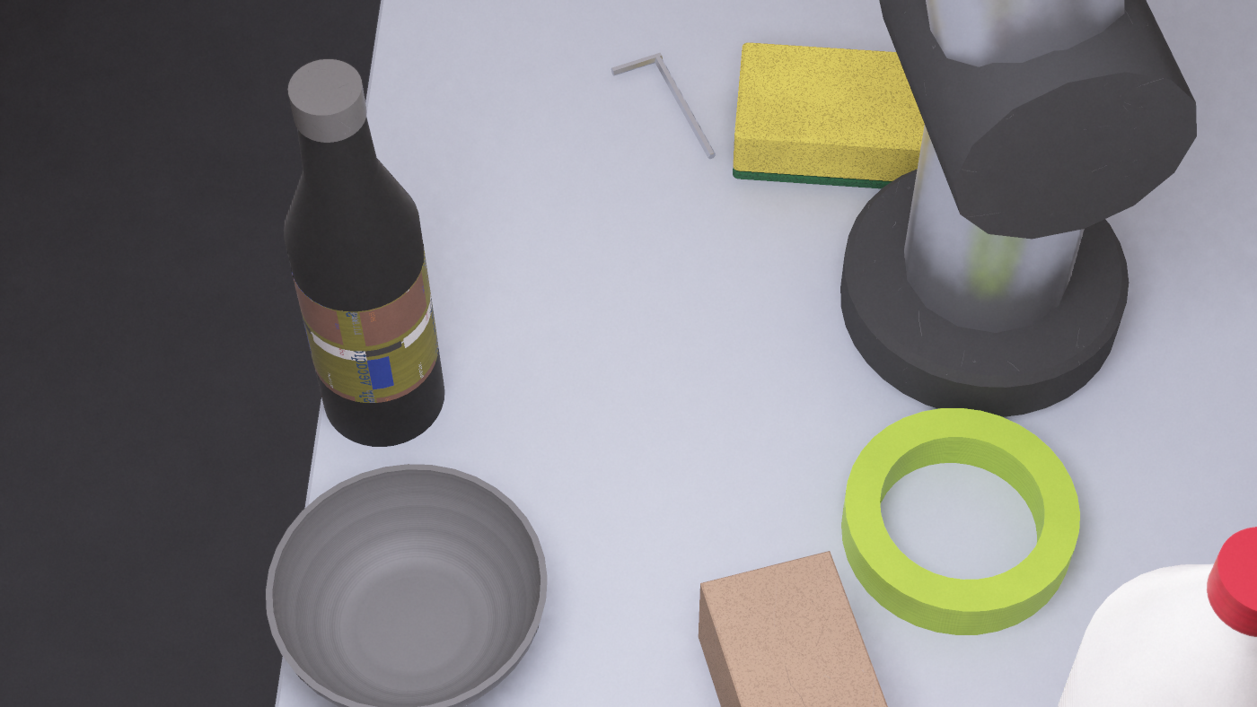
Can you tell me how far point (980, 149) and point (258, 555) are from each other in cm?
107.5

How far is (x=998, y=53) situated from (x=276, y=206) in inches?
49.34

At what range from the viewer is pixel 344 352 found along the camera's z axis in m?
0.978

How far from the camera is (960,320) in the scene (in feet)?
3.395

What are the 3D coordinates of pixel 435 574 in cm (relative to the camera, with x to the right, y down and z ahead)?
(-9.0, 10.3, 100.1)

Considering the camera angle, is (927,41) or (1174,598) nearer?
(1174,598)

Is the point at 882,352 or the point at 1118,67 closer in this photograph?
the point at 1118,67

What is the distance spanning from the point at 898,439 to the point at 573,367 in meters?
0.167

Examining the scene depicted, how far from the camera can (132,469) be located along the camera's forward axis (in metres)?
1.869

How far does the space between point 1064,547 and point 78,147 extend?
134.0cm

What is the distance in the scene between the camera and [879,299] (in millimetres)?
1048

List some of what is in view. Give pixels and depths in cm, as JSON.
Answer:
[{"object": "bowl", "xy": [407, 589], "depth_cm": 99.7}]

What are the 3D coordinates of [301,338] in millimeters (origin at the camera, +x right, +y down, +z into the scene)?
(-296, -13, 1944)

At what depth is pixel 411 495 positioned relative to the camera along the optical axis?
39.37 inches

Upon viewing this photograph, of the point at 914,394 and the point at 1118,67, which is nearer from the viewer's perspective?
the point at 1118,67

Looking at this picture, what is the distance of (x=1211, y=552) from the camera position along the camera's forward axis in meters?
1.009

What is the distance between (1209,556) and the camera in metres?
1.007

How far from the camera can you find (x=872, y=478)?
1005 mm
